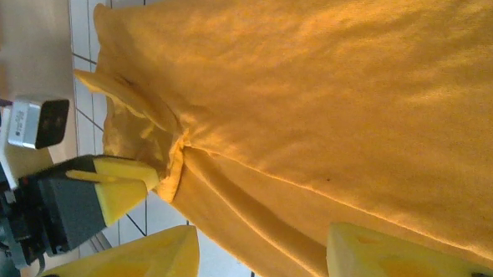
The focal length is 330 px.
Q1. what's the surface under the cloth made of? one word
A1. Tiles

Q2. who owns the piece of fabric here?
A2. I can't tell who owns the fabric from a photo.

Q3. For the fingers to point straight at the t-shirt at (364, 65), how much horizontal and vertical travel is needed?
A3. It needs 5.2 cm right and 2.3 cm up.

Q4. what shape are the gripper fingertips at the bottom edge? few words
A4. tapered, with blunt ends

